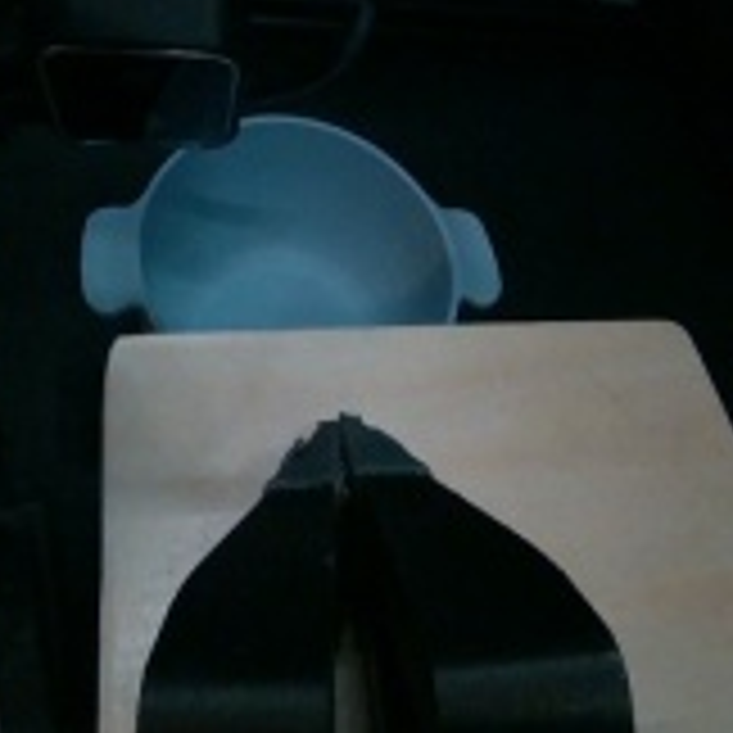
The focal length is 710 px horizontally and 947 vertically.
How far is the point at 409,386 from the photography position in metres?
0.166

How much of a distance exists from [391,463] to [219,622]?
0.046 meters

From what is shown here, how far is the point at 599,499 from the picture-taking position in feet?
0.526

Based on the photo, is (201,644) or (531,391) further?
(531,391)

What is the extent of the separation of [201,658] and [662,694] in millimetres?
103

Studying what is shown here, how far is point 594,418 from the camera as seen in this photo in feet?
0.561

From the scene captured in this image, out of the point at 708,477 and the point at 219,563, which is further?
the point at 708,477

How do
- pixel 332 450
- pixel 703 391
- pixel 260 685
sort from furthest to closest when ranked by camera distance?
pixel 703 391
pixel 332 450
pixel 260 685

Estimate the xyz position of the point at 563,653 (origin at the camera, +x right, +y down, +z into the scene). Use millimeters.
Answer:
(21, 23, 76)

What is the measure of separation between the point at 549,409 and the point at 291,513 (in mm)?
85

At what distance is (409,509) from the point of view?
0.105 metres

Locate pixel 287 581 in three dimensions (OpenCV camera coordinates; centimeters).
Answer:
(-1.0, 2.0, 8.8)

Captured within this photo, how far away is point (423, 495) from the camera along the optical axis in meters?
0.109

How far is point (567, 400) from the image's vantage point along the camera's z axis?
172mm

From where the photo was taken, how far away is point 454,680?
0.074m

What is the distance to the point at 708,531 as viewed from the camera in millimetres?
162

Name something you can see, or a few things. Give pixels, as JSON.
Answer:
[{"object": "blue-grey bowl", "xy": [278, 242]}]

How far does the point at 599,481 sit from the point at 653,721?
0.040 metres
